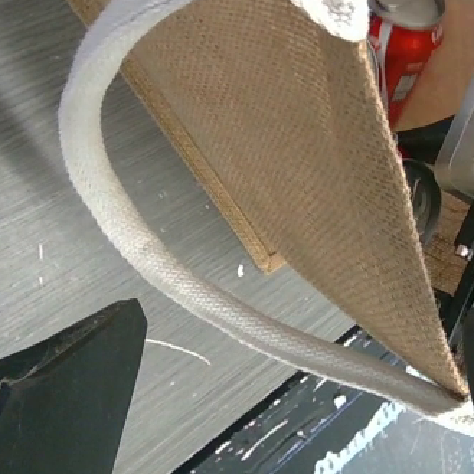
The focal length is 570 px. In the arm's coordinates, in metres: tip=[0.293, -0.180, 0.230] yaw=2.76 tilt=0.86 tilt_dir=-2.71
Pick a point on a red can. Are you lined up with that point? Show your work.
Red can: pixel (407, 7)
Going straight down, the gripper lands at: (59, 184)
Gap right in the image ≈ 0.166 m
Gap up in the image ≈ 0.096 m
Image right, in the arm's axes = (cos(yaw), sin(yaw)) = (cos(2.76), sin(2.76)) = (-0.928, 0.372)
Image up, in the arm's axes = (-sin(yaw), cos(yaw)) = (-0.372, -0.928)
Move = gap right × image right + gap up × image up = 0.166 × (-0.928, 0.372) + 0.096 × (-0.372, -0.928) = (-0.190, -0.027) m
Goal = tip + move = (0.293, -0.180) + (-0.190, -0.027) = (0.103, -0.207) m
Length of the move = √((-0.190)² + (-0.027)²) = 0.192 m
Lined up (within 0.02 m)? 0.192 ≥ 0.02, so no
